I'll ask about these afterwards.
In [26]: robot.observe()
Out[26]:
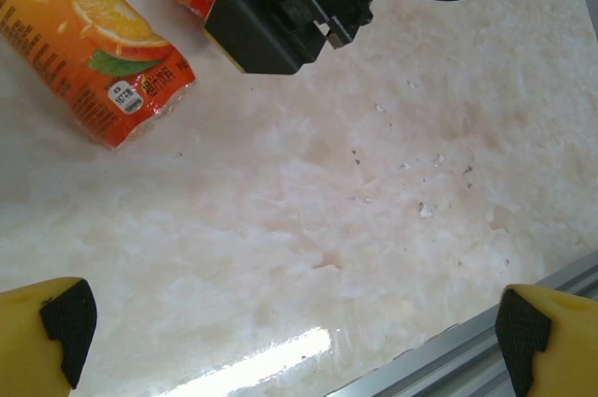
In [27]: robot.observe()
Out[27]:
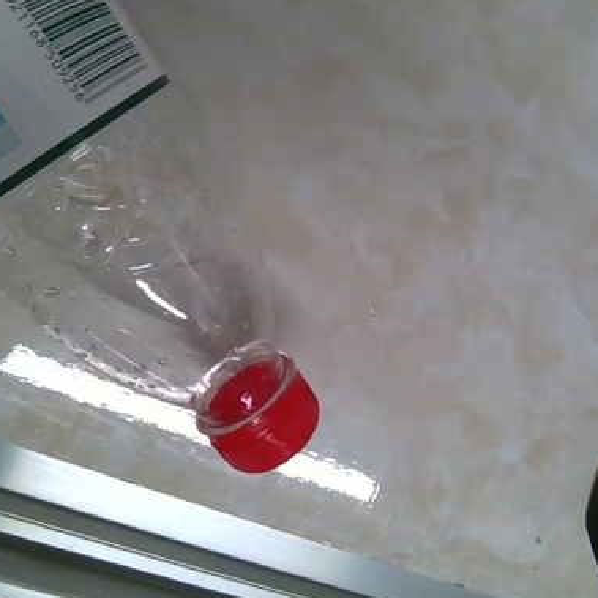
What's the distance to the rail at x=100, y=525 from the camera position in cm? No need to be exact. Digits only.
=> 21
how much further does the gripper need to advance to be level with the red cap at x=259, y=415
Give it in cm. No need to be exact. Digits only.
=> 6
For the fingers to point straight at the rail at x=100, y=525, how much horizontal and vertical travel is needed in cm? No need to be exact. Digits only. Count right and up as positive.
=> [-6, -10]
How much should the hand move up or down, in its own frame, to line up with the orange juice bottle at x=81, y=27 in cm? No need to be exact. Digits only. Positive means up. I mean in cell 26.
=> 4
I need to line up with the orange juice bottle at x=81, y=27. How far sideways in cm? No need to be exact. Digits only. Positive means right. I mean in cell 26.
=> -10
